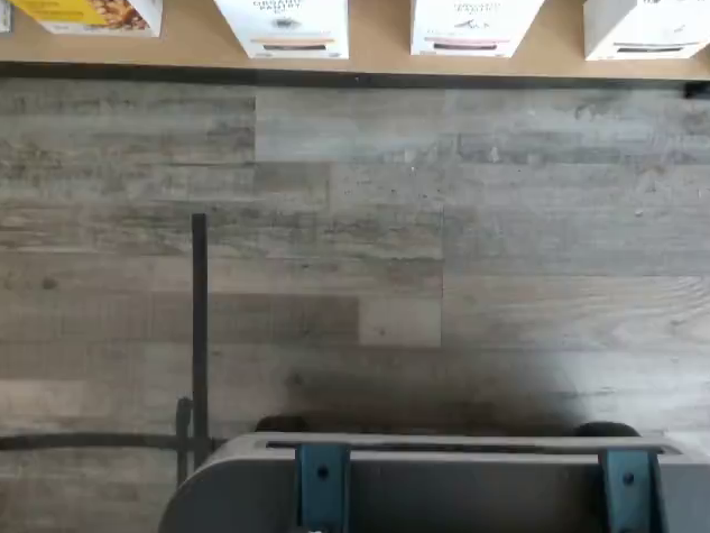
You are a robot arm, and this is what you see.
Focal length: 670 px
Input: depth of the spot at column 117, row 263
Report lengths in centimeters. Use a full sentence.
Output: The z-distance from the camera to the spot at column 117, row 263 is 89.3 centimeters.
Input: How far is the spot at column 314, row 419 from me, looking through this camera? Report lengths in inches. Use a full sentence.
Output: The spot at column 314, row 419 has a depth from the camera of 34.5 inches.
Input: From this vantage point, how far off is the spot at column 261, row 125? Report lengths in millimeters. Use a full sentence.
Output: The spot at column 261, row 125 lies at roughly 891 millimeters from the camera.
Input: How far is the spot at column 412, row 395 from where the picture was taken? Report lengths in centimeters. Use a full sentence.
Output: The depth of the spot at column 412, row 395 is 87.0 centimeters.
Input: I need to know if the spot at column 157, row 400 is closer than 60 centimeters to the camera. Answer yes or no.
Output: no
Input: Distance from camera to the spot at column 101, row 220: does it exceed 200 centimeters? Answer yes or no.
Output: no
